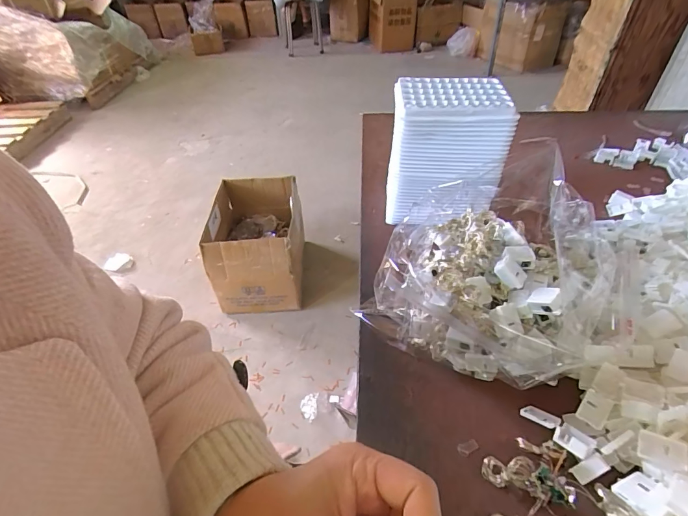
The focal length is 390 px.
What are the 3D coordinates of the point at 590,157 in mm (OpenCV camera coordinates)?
(406, -166, 635)

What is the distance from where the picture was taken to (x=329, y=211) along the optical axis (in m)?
1.80

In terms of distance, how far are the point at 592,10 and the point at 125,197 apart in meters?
2.03

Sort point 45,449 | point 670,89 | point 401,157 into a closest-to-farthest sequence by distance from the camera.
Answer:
point 45,449, point 401,157, point 670,89

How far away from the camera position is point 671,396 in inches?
11.66

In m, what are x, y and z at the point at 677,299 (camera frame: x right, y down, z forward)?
(0.299, 0.037, 0.346)

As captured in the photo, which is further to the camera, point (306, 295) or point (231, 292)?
point (306, 295)

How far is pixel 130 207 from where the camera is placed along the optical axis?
185.4cm

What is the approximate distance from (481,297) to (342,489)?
0.19m

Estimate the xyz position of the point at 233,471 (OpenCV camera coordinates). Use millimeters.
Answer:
(-64, 123, 224)

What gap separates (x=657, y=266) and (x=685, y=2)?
1091 mm

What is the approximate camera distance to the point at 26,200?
0.674 ft

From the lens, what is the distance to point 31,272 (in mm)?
190

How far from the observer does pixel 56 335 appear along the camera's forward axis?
7.73 inches

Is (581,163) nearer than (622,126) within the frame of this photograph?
Yes

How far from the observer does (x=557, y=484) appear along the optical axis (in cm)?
27.6

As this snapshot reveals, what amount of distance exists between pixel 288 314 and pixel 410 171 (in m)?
0.95

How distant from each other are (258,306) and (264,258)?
0.687 ft

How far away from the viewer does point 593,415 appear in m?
0.31

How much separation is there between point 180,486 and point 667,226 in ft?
1.82

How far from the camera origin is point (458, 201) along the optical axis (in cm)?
49.0

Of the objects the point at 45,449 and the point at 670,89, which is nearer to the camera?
the point at 45,449

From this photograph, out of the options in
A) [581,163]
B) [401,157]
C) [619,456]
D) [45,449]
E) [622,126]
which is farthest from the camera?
[622,126]
